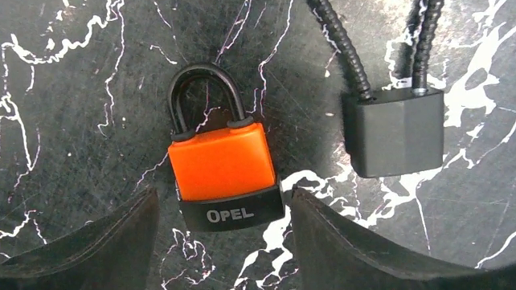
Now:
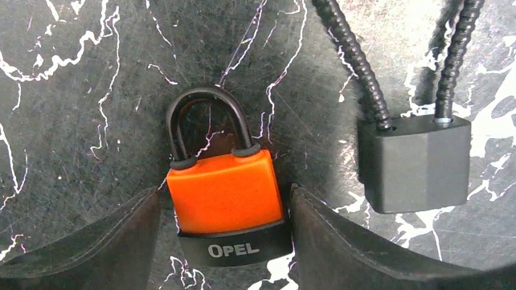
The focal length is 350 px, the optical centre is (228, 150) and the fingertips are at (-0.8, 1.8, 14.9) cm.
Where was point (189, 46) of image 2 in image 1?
[187, 28]
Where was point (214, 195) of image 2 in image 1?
[212, 163]
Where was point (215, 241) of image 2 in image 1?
[213, 206]
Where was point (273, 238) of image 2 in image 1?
[266, 203]
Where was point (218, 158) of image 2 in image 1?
[215, 131]
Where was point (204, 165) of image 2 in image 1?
[202, 137]
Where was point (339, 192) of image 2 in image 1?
[328, 163]
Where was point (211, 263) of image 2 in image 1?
[210, 228]
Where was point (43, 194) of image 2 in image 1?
[54, 170]
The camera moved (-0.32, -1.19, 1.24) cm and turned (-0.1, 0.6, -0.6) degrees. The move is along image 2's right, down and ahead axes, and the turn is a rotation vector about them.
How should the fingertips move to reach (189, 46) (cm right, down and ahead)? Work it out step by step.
In image 1: (187, 28)
Lens distortion: small
Corrected for the turn = (187, 28) rotated by (0.1, -0.6, 0.6) degrees = (185, 27)
Disparity in y = 27 - 46 = -19 px
Pixels from centre = 27 - 150 = -123 px
Depth = (focal length * move down - pixels from centre * move ahead) / disparity = (350 * (-1.19) - (-123) * 1.24) / (-19) = (-416.5 - (-152.52)) / (-19) = -263.98 / (-19) = 13.9 cm
Right of the camera = (x - centre x) * depth / focal length = (189 - 228) * 13.9 / 350 = -1.5 cm
Down from the camera = (y - centre y) * depth / focal length = (46 - 150) * 13.9 / 350 = -4.1 cm
From the fingertips = (right, down, depth) - fingertips = (-1.5, -4.1, 13.9) - (-0.8, 1.8, 14.9) = (-0.7, -5.9, -1.0) cm
Would closing now pinch that exact spot? no
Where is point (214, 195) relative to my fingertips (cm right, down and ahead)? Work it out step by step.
In image 1: (212, 163)
Lens distortion: small
Corrected for the turn = (212, 163) rotated by (0.1, -0.6, 0.6) degrees = (208, 162)
Disparity in y = 162 - 195 = -33 px
Pixels from centre = 162 - 150 = 12 px
Depth = (focal length * move down - pixels from centre * move ahead) / disparity = (350 * (-1.19) - 12 * 1.24) / (-33) = (-416.5 - 14.88) / (-33) = -431.38 / (-33) = 13.1 cm
Right of the camera = (x - centre x) * depth / focal length = (214 - 228) * 13.1 / 350 = -0.5 cm
Down from the camera = (y - centre y) * depth / focal length = (195 - 150) * 13.1 / 350 = 1.7 cm
From the fingertips = (right, down, depth) - fingertips = (-0.5, 1.7, 13.1) - (-0.8, 1.8, 14.9) = (0.3, -0.1, -1.8) cm
Would closing now pinch that exact spot? maybe
